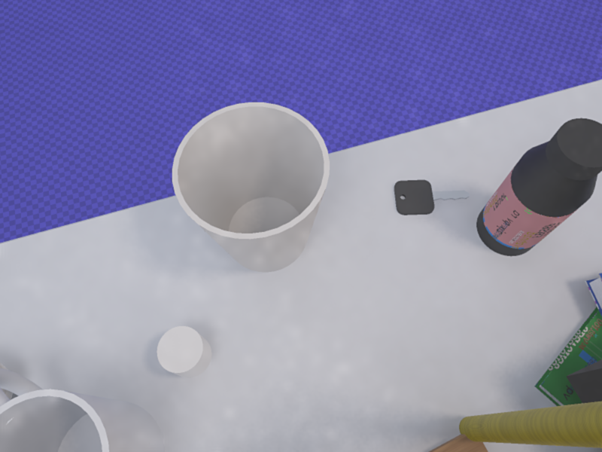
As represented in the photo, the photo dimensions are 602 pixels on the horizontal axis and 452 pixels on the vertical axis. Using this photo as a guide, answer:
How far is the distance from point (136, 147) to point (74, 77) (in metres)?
0.290

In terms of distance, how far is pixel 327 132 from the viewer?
1129 mm

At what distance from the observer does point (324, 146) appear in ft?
0.862

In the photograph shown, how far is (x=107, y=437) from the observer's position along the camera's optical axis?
215mm

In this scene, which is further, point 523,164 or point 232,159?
point 232,159

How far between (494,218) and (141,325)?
24.7cm

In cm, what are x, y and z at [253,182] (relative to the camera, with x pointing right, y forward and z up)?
(-3.4, 33.5, 3.1)

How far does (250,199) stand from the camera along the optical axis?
0.350 m

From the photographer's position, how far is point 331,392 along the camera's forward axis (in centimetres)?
29.9

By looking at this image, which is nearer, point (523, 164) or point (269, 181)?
point (523, 164)

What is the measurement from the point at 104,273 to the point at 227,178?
113 mm

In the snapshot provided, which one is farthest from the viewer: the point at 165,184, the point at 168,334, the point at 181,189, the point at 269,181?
the point at 165,184

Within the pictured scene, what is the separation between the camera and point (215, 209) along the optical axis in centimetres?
31.6

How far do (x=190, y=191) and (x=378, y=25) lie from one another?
115.0 centimetres

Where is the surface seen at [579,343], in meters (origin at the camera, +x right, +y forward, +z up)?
(0.176, 0.298, -0.074)

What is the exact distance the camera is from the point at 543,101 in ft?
1.266

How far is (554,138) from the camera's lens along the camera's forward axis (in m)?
0.246
